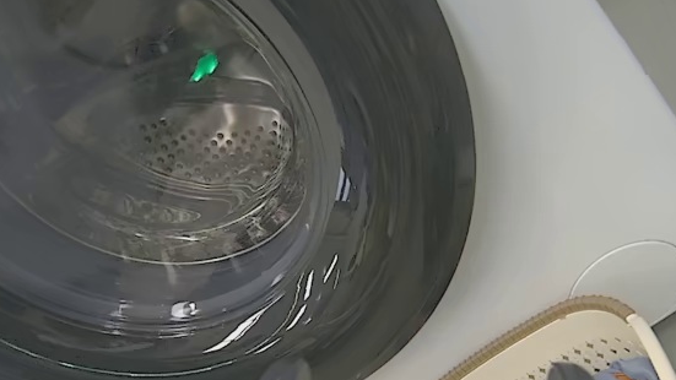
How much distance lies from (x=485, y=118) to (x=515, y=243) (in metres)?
0.112

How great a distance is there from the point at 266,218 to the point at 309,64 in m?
0.152

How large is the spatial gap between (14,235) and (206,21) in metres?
0.230

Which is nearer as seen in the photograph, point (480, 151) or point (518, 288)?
point (480, 151)

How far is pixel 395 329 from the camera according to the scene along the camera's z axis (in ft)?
1.475

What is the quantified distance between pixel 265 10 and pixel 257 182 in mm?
150

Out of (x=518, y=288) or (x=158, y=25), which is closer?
(x=158, y=25)

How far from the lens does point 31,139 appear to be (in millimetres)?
460

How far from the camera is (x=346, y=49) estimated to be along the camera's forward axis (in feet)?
1.159

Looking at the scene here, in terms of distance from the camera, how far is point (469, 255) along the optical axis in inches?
18.27

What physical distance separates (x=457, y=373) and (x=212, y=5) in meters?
0.351

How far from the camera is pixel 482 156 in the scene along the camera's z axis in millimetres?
419

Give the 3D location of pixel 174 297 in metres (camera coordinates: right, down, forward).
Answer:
(-0.135, 0.090, 0.513)

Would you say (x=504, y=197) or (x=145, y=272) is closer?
(x=504, y=197)

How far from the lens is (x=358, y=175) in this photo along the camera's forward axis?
0.400m

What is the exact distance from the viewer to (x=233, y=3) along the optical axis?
36.6 centimetres

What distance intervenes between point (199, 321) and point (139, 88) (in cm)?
18.7

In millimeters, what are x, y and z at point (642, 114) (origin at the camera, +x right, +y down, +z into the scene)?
(209, -53, 405)

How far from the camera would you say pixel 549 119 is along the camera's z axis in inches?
16.00

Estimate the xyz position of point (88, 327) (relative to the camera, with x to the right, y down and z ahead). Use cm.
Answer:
(-19.9, 11.2, 49.7)

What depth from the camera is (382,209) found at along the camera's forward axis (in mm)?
402
